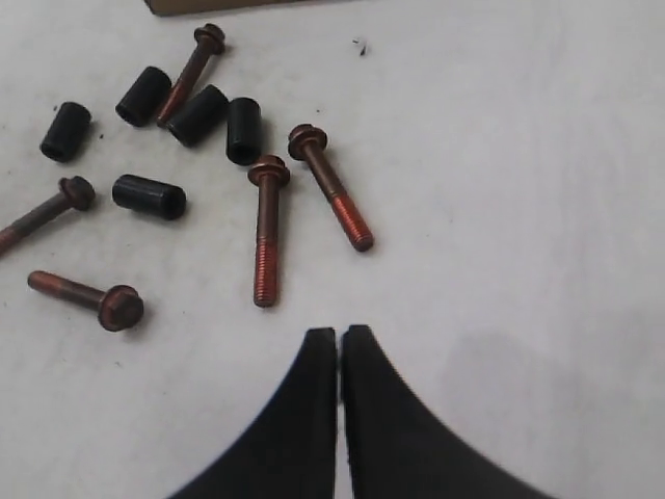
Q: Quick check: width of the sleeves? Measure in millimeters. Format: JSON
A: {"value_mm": 17}
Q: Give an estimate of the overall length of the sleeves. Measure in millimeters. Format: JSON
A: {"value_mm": 38}
